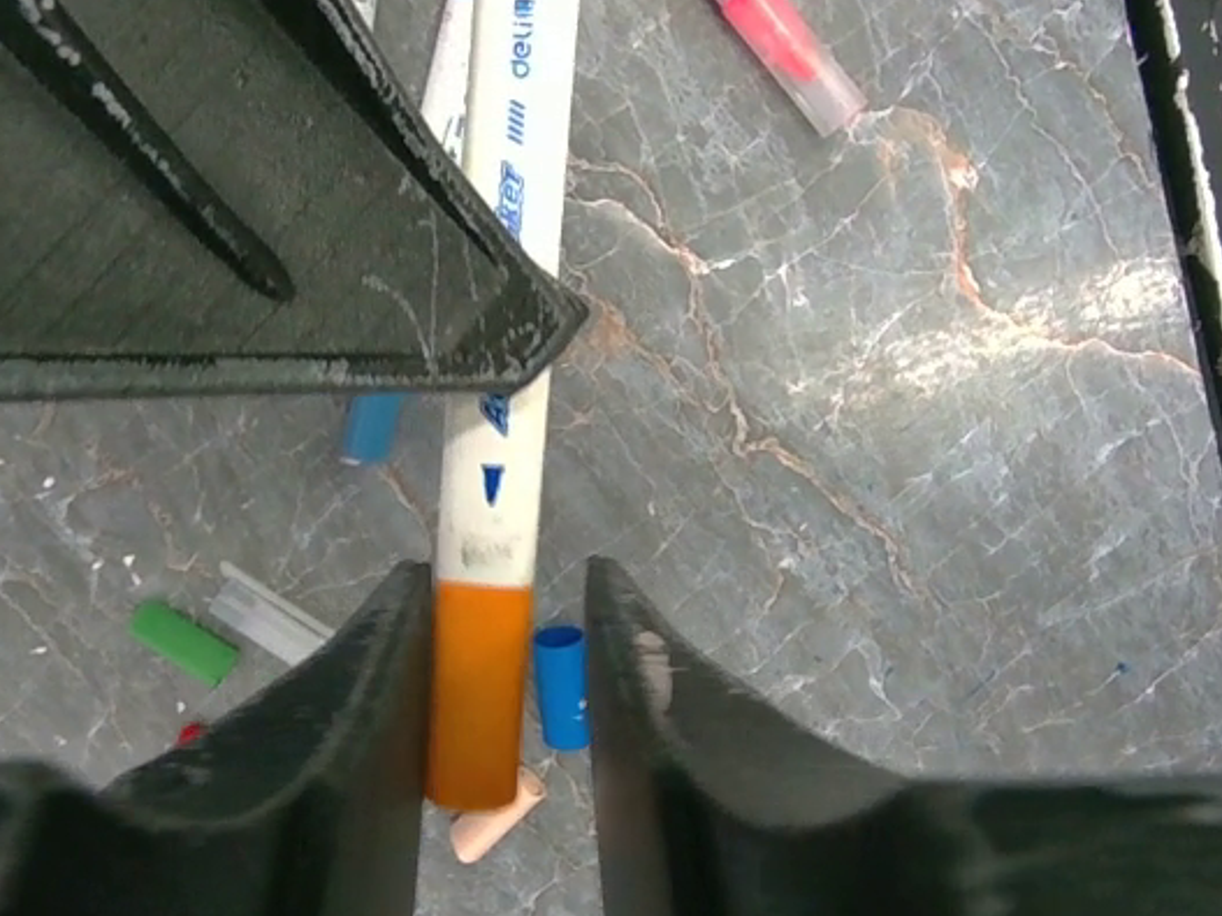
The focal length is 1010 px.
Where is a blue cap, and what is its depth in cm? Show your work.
Location: (557, 643)
Opposite edges: (558, 626), (563, 749)
Size in pixels = √((563 - 558)² + (749 - 626)²) = 123 px
Actual size ≈ 3.4 cm
Depth = focal length × actual size / size in pixels = 1010 × 3.4 / 123 = 27.9 cm
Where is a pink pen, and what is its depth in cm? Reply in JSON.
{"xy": [761, 12], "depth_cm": 22.6}
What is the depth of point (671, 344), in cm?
25.7
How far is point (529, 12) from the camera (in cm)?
11.7
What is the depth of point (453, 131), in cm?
24.0
